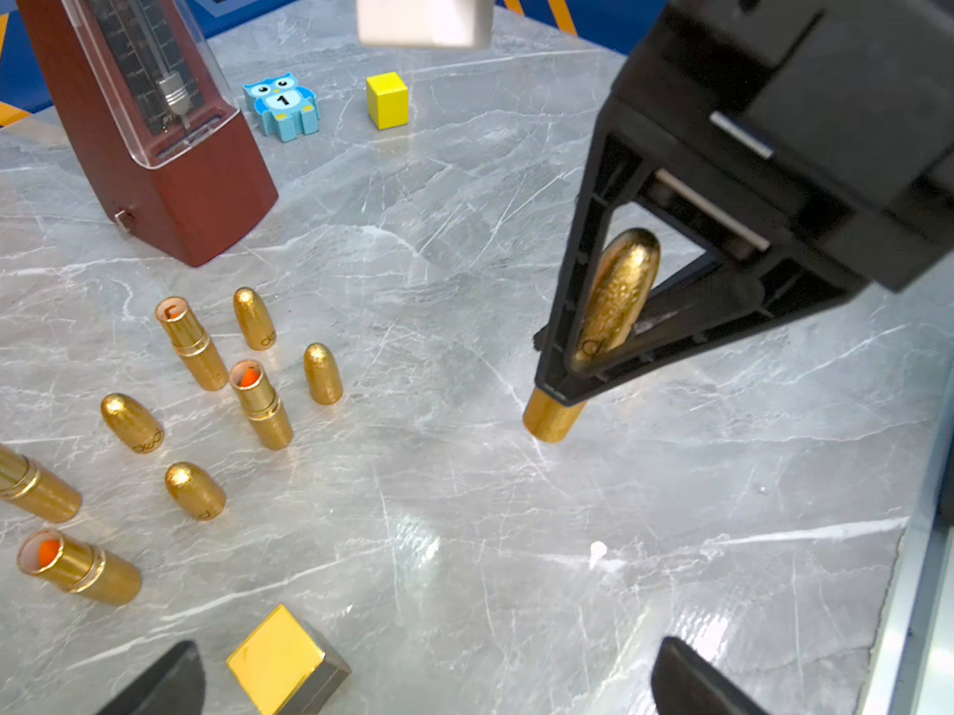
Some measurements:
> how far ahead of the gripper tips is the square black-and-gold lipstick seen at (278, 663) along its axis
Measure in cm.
Approximately 3.2 cm.
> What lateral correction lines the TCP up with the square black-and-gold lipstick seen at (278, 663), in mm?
Maybe 48 mm left.
